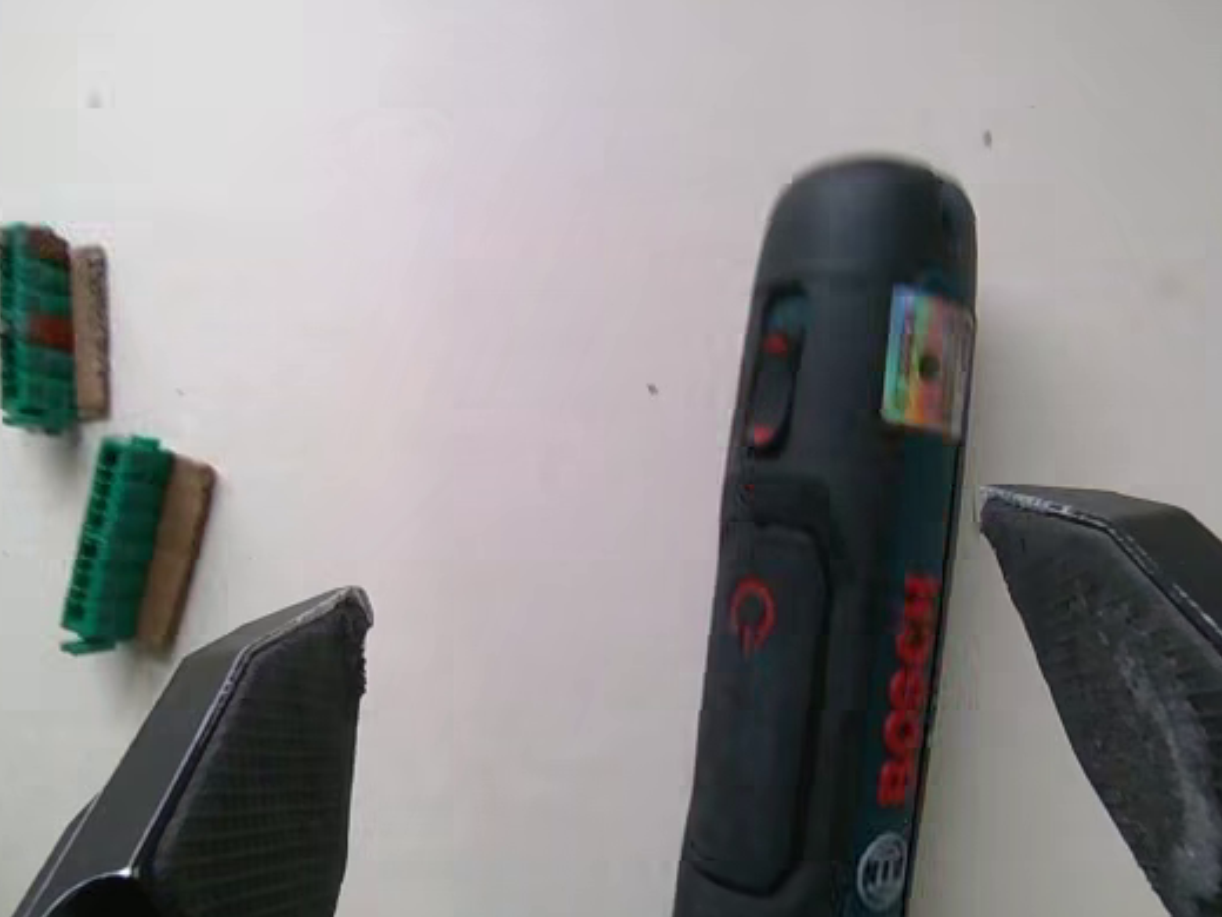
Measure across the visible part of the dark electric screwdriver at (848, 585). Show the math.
Real size: about 3.5 cm
Edges: (720, 569), (944, 597)
Size in the image = sqrt((944 - 720)^2 + (597 - 569)^2) = 226 px
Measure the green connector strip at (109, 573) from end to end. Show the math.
Real size: about 5.0 cm
Edges: (93, 650), (139, 439)
Size in the image = sqrt((139 - 93)^2 + (650 - 439)^2) = 216 px
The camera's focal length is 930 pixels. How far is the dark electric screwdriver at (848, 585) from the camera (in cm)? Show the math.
Depth = focal length * real size / size in the image = 930 * 3.5 / 226 = 14.4 cm
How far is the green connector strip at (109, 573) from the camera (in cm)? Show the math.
Depth = focal length * real size / size in the image = 930 * 5.0 / 216 = 21.5 cm
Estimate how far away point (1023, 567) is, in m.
0.096
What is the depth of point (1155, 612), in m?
0.072
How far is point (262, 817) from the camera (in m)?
0.074
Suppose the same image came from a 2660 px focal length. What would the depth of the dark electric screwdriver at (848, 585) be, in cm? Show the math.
Depth = focal length * real size / size in the image = 2660 * 3.5 / 226 = 41.2 cm
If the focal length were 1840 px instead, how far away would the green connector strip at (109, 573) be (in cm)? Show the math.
Depth = focal length * real size / size in the image = 1840 * 5.0 / 216 = 42.6 cm
